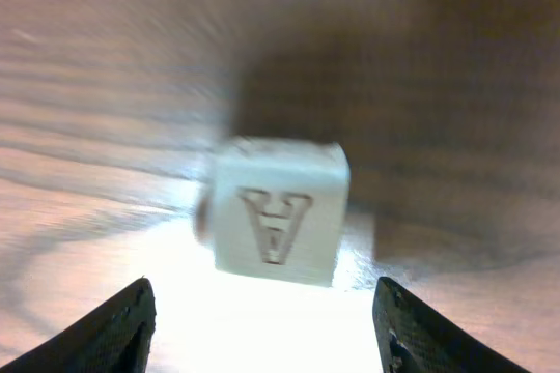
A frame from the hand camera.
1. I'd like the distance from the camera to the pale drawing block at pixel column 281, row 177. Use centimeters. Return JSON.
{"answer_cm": 7.2}
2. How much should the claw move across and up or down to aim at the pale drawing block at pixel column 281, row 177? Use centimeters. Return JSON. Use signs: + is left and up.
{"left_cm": -0.5, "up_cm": 4.3}
